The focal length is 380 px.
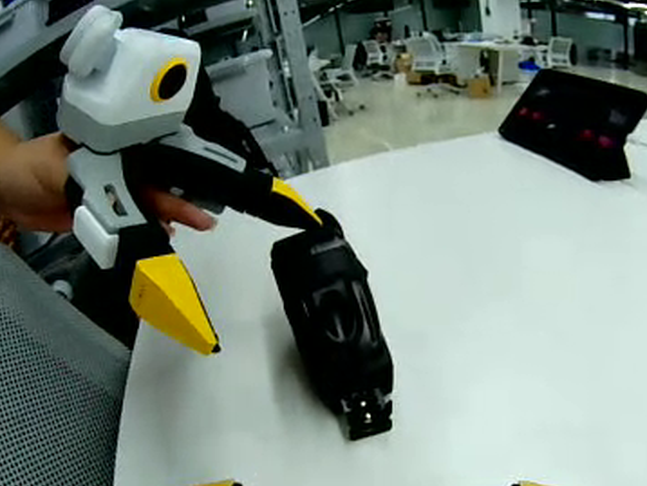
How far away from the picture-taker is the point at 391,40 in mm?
4921

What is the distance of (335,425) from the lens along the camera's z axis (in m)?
0.194

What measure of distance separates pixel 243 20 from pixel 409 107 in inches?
88.06

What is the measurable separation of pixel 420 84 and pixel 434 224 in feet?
14.252

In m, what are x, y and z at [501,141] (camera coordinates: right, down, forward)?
(0.269, -0.166, 0.536)

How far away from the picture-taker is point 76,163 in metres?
0.168

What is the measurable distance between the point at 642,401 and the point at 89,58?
35.5 cm

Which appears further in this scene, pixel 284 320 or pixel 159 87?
pixel 284 320

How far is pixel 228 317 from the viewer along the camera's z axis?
11.78 inches

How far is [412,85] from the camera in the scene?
13.667 ft

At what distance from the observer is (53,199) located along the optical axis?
0.635 ft

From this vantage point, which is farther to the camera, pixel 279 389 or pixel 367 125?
pixel 367 125

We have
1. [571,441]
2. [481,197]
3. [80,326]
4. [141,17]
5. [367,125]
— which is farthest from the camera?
[367,125]

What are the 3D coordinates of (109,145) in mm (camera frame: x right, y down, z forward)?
(-115, -55, 177)

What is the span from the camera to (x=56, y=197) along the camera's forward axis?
19.2 cm

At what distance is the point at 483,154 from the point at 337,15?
5.470m

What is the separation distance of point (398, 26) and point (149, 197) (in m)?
5.921

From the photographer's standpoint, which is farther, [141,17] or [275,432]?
[141,17]

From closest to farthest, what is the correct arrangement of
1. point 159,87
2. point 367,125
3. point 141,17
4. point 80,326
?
point 159,87 < point 80,326 < point 141,17 < point 367,125

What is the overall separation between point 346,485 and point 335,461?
0.015 meters

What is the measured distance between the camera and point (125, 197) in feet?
0.564

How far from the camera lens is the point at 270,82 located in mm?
1086

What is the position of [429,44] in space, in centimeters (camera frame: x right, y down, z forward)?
(110.8, -231.5, 383.8)
